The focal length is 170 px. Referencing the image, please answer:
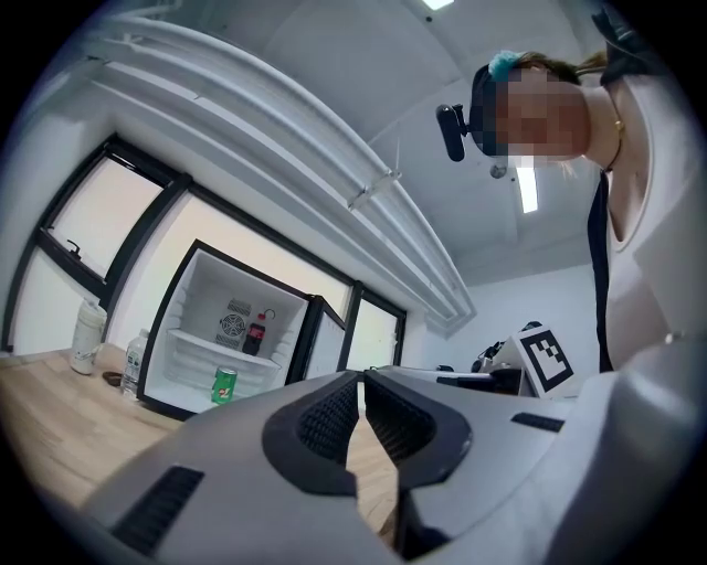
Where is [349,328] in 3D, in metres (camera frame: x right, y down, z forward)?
(-0.040, 0.395, 1.446)

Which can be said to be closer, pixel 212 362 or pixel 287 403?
pixel 287 403

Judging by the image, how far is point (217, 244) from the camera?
3.000 feet

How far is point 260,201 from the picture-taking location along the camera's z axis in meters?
0.903

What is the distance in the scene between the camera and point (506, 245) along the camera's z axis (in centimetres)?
227.2

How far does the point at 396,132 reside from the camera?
141.7 centimetres

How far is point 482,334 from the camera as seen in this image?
2064 mm

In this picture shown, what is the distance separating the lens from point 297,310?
55.3 cm

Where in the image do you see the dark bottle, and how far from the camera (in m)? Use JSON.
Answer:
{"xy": [255, 332], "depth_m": 0.541}

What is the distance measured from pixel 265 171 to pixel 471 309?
9.468 ft

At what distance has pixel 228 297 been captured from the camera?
0.542 m

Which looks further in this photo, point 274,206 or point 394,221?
point 394,221

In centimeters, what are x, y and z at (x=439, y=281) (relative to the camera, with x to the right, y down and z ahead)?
(95.0, -2.2, 174.5)

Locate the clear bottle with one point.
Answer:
(134,363)

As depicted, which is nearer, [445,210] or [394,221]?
[394,221]

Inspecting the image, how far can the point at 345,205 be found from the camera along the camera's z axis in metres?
1.130

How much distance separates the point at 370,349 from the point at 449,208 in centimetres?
220.3

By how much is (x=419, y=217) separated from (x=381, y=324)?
1.197 m

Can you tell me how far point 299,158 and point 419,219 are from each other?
33.72 inches
